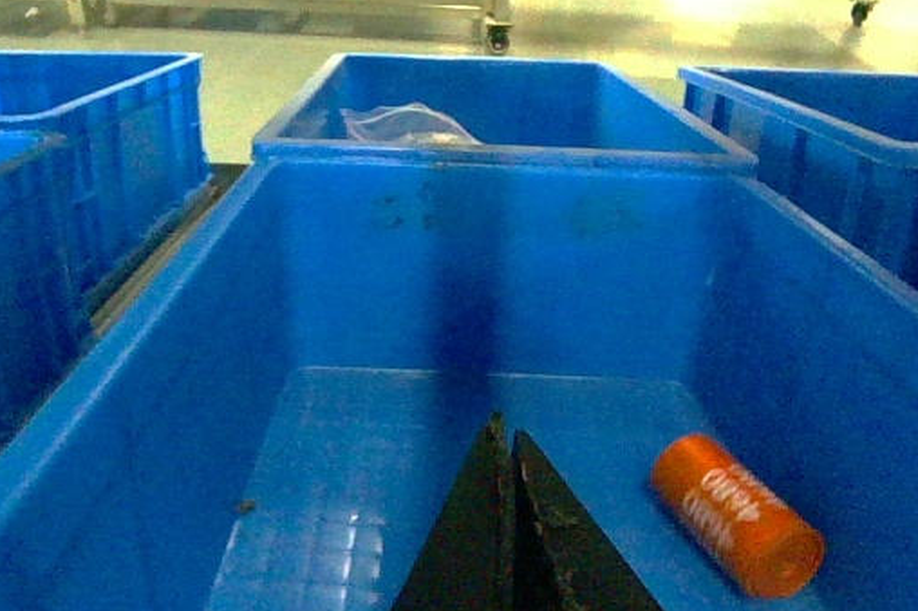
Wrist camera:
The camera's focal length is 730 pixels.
the orange cap at (740, 516)_width (meters): 0.043
sensor-to-orange cap at (740, 516) distance (meters): 0.349
